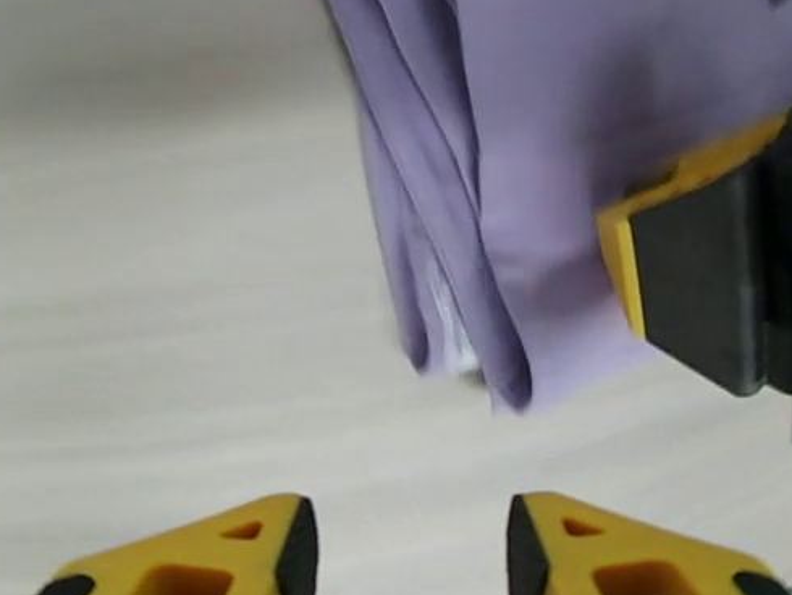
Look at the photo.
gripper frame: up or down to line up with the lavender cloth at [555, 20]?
Up.
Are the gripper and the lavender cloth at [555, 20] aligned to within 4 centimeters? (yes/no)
No.
